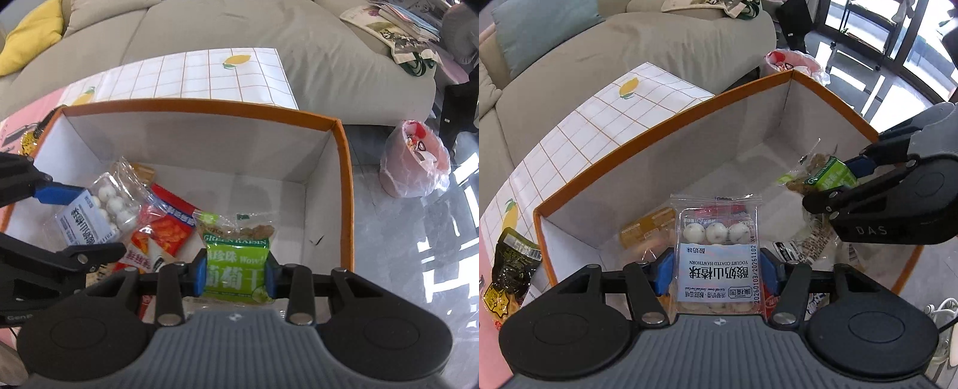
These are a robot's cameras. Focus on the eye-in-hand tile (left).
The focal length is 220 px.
Between the raisin pack at [236, 263] and the spot at [155, 24], how much farther out is the latter? Roughly 36.1 centimetres farther from the camera.
Which is at a greater distance from the camera, the spot at [281, 137] or the spot at [342, 234]? That would be the spot at [281, 137].
Kindly provide the distance between the orange-rimmed box at [341, 143] and the raisin pack at [236, 263]. About 11.9 centimetres.
More than 3 centimetres between the camera and the spot at [314, 352]? (Y/N) Y
i need the depth for the spot at [286, 24] It's 44.5 centimetres away.
Give me the range from the camera to the orange-rimmed box at [341, 143]. It's 15.8 centimetres away.
Work out how far the spot at [281, 137] is from the spot at [314, 352]. They're about 18.0 centimetres apart.
